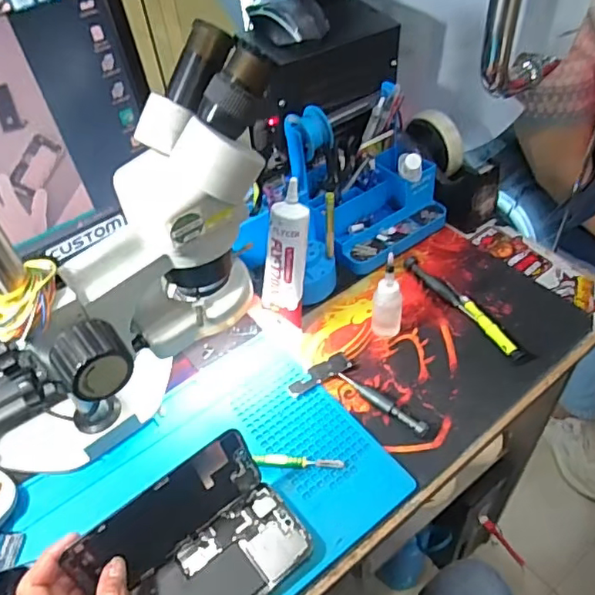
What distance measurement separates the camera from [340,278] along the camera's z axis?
25.55 inches

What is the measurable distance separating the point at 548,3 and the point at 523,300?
31.7cm

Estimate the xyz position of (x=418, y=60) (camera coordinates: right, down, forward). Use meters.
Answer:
(0.165, -0.324, 0.764)

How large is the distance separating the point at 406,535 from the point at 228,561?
15.78 inches

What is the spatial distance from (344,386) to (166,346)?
0.599ft

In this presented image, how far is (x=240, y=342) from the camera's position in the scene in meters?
0.612

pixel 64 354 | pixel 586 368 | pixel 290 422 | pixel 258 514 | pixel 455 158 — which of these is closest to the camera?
pixel 64 354

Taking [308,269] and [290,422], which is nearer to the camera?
[290,422]

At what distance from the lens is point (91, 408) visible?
512mm

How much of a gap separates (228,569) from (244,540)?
0.083 ft

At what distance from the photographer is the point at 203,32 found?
429mm

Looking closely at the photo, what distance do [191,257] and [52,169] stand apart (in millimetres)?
170

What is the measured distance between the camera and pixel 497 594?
59.6cm

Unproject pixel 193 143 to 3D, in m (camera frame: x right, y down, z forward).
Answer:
(-0.076, -0.112, 0.409)

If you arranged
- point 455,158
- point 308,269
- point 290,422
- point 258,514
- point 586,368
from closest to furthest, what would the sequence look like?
point 258,514 → point 290,422 → point 308,269 → point 455,158 → point 586,368

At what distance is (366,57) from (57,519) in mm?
583

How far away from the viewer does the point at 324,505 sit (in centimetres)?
48.6

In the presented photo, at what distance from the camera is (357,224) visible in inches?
27.26

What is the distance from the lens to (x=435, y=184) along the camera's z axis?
70.1cm

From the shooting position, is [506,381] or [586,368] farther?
[586,368]

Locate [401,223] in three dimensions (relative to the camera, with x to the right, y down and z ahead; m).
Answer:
(0.127, -0.090, 0.686)

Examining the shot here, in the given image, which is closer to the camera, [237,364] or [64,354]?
[64,354]

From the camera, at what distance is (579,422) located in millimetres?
1163
